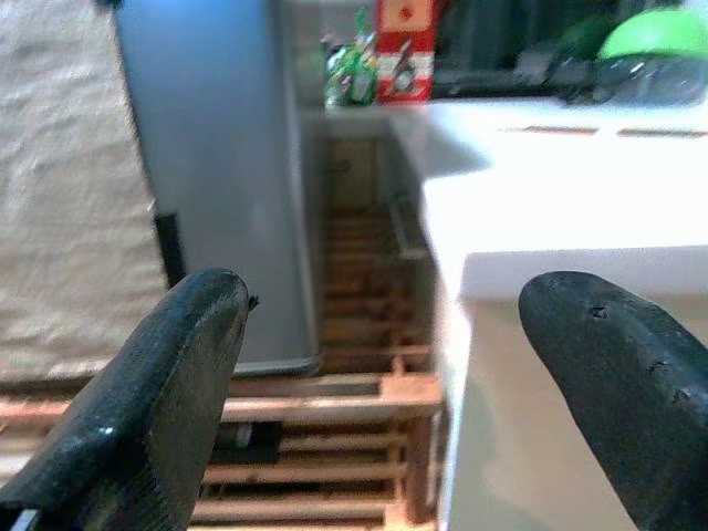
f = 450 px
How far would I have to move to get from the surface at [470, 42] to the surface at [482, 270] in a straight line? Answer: That's roughly 105 cm.
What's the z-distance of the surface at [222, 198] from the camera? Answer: 30 cm from the camera.
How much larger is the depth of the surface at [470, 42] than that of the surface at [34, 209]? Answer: The surface at [470, 42] sits 81 cm further back.
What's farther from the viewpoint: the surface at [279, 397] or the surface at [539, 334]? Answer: I think the surface at [279, 397].
